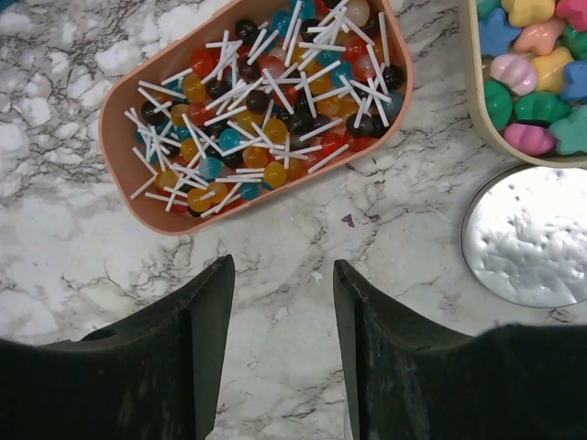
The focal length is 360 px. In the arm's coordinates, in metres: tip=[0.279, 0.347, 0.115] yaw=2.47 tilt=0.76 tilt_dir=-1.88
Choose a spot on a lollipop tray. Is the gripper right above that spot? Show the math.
Lollipop tray: at (174, 223)
Going straight down, the gripper lands at: (335, 227)
Offset right in the picture ~ -0.100 m
Offset up in the picture ~ 0.005 m
Picture right, in the arm's axes = (cos(yaw), sin(yaw)) = (cos(2.47), sin(2.47)) = (-0.783, 0.622)
Picture up, in the arm's axes = (-sin(yaw), cos(yaw)) = (-0.622, -0.783)
Move = offset right * picture right + offset up * picture up = -0.100 * (-0.783, 0.622) + 0.005 * (-0.622, -0.783) = (0.075, -0.066) m
Target = tip + move = (0.279, 0.347) + (0.075, -0.066) = (0.354, 0.281) m
Length of the move = sqrt(0.075**2 + (-0.066)**2) = 0.100 m
Lined up (within 0.02 m)? 0.100 >= 0.02, so no
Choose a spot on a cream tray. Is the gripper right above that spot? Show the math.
Cream tray: at (474, 82)
Going straight down, the gripper lands at: (335, 227)
Offset right in the picture ~ 0.076 m
Offset up in the picture ~ 0.078 m
Picture right, in the arm's axes = (cos(yaw), sin(yaw)) = (cos(2.47), sin(2.47)) = (-0.783, 0.622)
Picture up, in the arm's axes = (-sin(yaw), cos(yaw)) = (-0.622, -0.783)
Move = offset right * picture right + offset up * picture up = 0.076 * (-0.783, 0.622) + 0.078 * (-0.622, -0.783) = (-0.108, -0.014) m
Target = tip + move = (0.279, 0.347) + (-0.108, -0.014) = (0.171, 0.333) m
Length of the move = sqrt((-0.108)**2 + (-0.014)**2) = 0.109 m
Lined up (within 0.02 m)? 0.109 >= 0.02, so no
